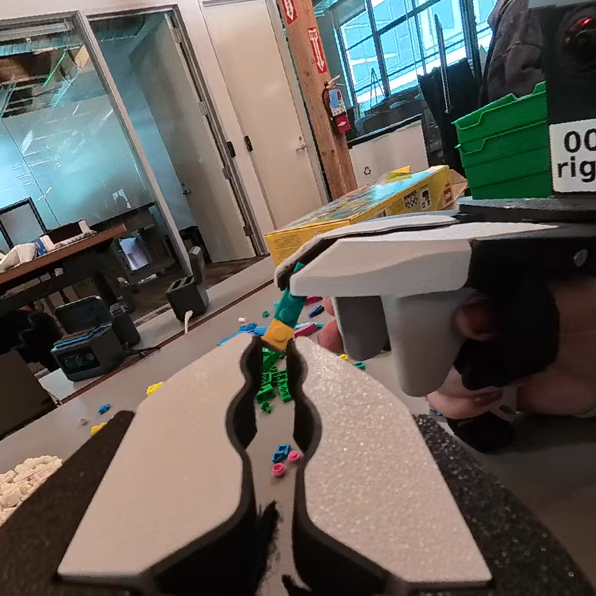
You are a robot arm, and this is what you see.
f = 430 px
Depth estimate for pixel column 577, row 28, please. Give it in centimeters.
19 cm
Depth estimate for pixel column 13, row 237, please. Give it in centimeters.
242 cm
Depth estimate for pixel column 240, row 578, please. Give it in centimeters.
17 cm
Depth estimate for pixel column 29, row 99, please. Give it in centimeters.
365 cm
